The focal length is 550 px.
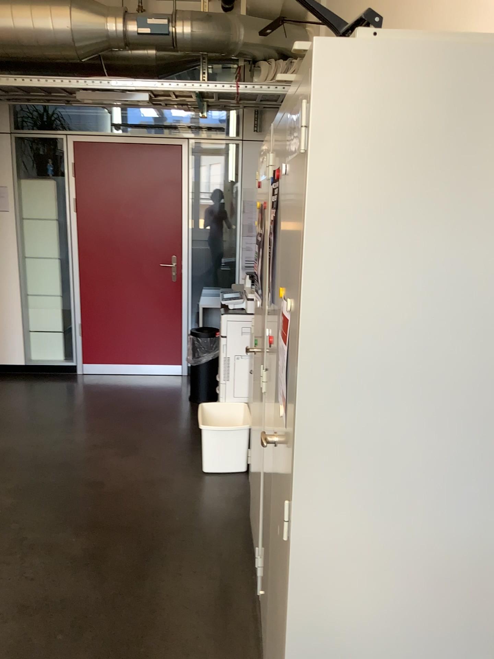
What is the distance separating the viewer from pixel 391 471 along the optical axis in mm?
1123

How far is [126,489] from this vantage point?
3.13 m

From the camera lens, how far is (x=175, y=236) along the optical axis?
4.94 m

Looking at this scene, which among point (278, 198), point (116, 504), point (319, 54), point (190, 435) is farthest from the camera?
point (190, 435)

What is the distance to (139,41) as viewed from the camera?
356cm

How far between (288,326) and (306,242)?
277 mm

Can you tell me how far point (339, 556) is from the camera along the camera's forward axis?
1160 mm

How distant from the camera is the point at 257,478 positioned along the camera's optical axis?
2312 mm

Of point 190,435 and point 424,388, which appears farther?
point 190,435

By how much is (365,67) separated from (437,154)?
0.20 meters

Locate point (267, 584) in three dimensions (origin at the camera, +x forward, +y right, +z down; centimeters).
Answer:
(217, 9, 104)

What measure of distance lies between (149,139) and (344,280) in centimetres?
417

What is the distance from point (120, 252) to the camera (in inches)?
195

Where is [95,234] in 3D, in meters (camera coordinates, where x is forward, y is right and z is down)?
(4.90, -1.35, -0.79)

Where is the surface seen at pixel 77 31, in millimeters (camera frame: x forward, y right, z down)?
(3424, -1056, -1822)

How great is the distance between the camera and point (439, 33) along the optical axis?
102 centimetres

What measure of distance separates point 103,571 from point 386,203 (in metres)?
2.13

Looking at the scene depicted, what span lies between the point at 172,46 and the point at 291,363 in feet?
10.5

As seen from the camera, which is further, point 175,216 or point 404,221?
point 175,216

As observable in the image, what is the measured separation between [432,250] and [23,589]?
7.23 ft

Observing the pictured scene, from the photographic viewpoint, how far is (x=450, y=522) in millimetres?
1145

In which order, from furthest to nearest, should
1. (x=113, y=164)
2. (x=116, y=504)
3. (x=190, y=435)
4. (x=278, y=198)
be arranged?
1. (x=113, y=164)
2. (x=190, y=435)
3. (x=116, y=504)
4. (x=278, y=198)

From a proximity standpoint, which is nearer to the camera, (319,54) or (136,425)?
(319,54)
